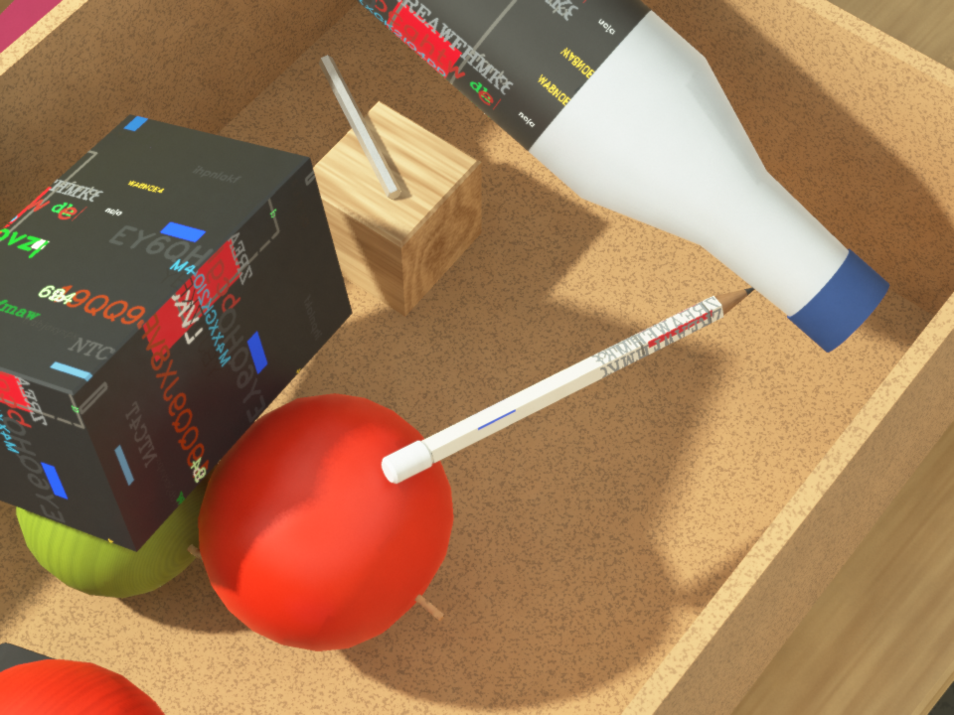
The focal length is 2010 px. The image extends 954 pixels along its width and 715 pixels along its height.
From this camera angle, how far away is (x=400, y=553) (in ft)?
1.996

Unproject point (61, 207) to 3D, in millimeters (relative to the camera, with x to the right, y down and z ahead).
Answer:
(-128, -46, 619)

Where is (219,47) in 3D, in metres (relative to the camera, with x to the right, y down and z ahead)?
(-0.097, -0.116, 0.751)

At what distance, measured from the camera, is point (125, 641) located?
672 millimetres

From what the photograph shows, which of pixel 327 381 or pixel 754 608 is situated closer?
pixel 754 608

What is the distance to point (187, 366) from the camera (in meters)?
0.591

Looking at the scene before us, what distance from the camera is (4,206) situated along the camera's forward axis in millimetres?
692

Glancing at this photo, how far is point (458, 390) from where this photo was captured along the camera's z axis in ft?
2.373

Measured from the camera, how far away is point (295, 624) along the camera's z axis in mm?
611

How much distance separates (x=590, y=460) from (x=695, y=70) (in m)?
0.152

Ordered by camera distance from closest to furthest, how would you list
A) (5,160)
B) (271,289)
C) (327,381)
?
(271,289), (5,160), (327,381)

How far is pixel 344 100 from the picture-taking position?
2.390ft

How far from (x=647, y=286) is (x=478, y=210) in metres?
0.069

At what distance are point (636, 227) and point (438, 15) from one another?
0.166m

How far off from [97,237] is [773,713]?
10.56 inches

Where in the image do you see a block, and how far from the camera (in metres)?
[406,224], 0.704 metres

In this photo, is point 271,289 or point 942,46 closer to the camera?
point 271,289

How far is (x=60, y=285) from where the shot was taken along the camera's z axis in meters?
0.588
